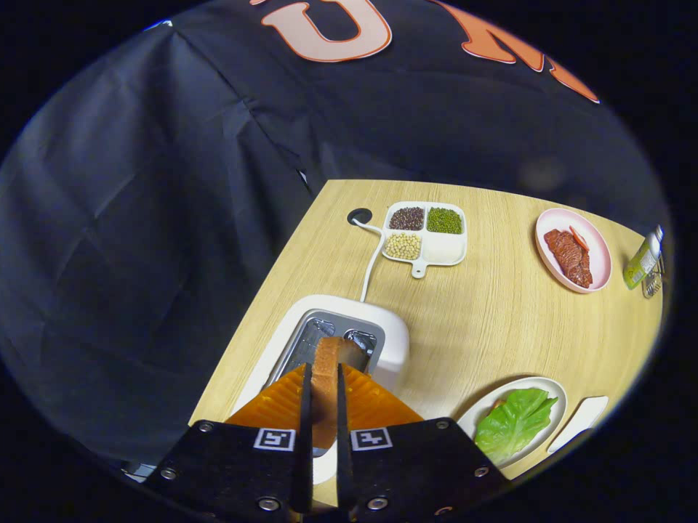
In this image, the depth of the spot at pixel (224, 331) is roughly 780 mm.
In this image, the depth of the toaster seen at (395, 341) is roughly 177 mm.
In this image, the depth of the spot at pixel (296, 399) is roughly 93 mm.
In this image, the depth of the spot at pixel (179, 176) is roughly 566 mm.
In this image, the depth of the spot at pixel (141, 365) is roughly 460 mm.
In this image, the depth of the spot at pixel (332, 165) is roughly 853 mm.
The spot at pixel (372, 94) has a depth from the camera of 484 mm.
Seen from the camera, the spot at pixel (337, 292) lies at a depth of 437 mm.
